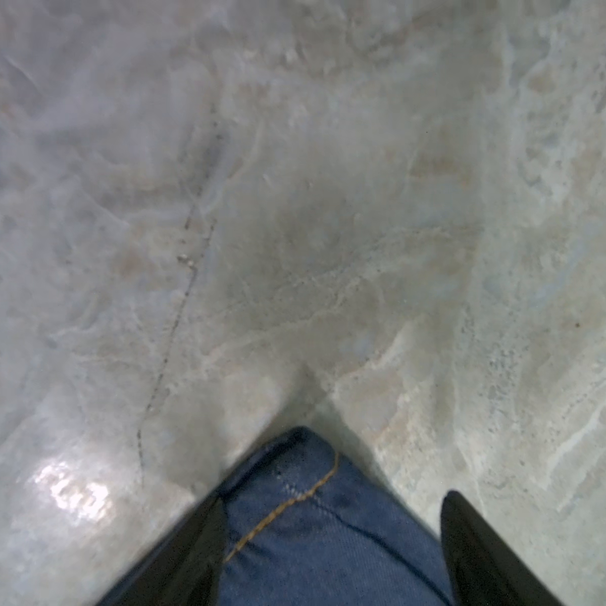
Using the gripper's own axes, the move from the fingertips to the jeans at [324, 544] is 0.3 cm left, 2.2 cm down and 0.1 cm forward.
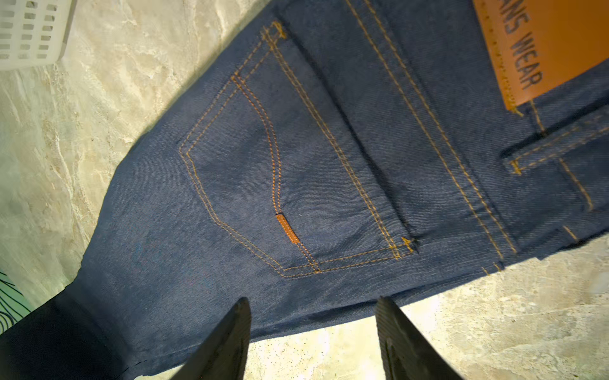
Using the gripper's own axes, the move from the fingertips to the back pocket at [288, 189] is 1.6 cm left, 1.0 cm up and 9.2 cm forward.
